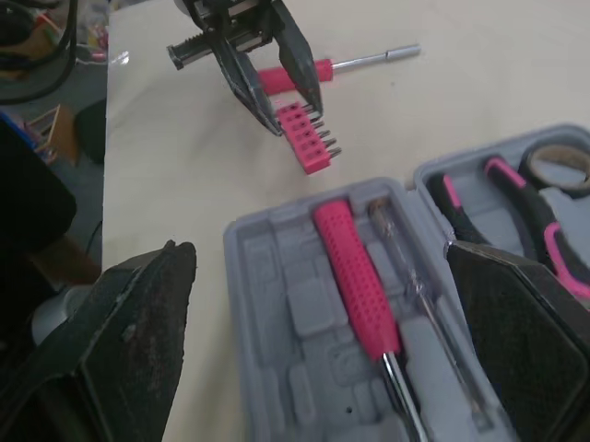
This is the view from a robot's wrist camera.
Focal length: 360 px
depth from camera for the spot at pixel (390, 62)
Reply in plain English.
Answer: The depth of the spot at pixel (390, 62) is 35.4 centimeters.
What distance is the spot at pixel (571, 223) from the camera at? Reply in plain English.
Answer: The picture puts the spot at pixel (571, 223) at a depth of 19.5 centimeters.
What depth does the camera see the spot at pixel (366, 222) at? Reply in plain English.
Answer: Looking through the camera, the spot at pixel (366, 222) is about 22.6 centimeters away.
Quick one: depth of the spot at pixel (412, 245)? Reply in plain English.
Answer: The camera sees the spot at pixel (412, 245) at a depth of 20.4 centimeters.
For this image, determine the depth of the spot at pixel (348, 203). Reply in plain English.
Answer: In camera coordinates, the spot at pixel (348, 203) has a depth of 23.2 centimeters.
I'm trying to tell which is farther from the camera, the spot at pixel (452, 267) or the spot at pixel (569, 173). Reply in plain English.
Answer: Between the spot at pixel (452, 267) and the spot at pixel (569, 173), the more distant from the lens is the spot at pixel (569, 173).
